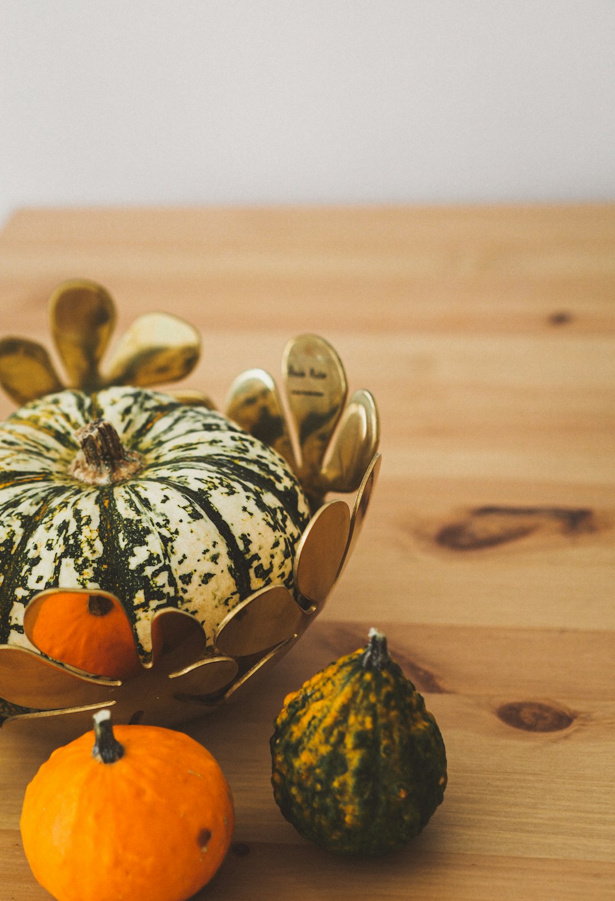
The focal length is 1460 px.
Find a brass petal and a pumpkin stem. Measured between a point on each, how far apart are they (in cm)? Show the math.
Brass petal: pixel (312, 399), depth ≈ 66.4 cm
Pumpkin stem: pixel (103, 456), depth ≈ 58.8 cm
Gap across the image ≈ 8.8 cm
Depth gap = 66.4 − 58.8 = 7.6 cm
Distance = √(gap across the image² + depth gap²) = √(8.8² + 7.6²) = 11.6 cm
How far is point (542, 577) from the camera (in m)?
0.710
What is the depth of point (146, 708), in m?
0.559
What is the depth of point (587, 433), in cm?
83.8
